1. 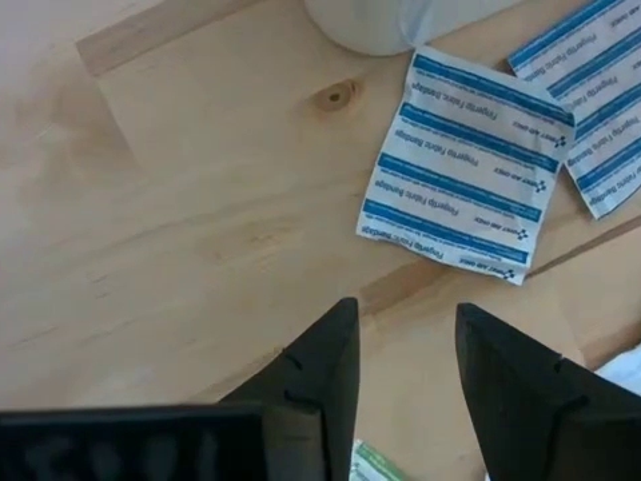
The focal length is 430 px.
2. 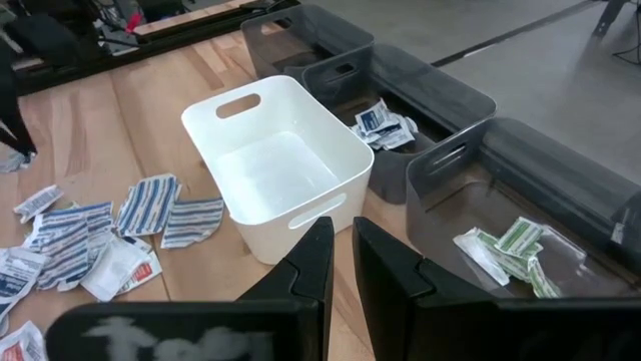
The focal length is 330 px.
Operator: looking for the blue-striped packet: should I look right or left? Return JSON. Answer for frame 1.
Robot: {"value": "right"}
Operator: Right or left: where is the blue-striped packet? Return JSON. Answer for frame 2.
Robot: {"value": "left"}
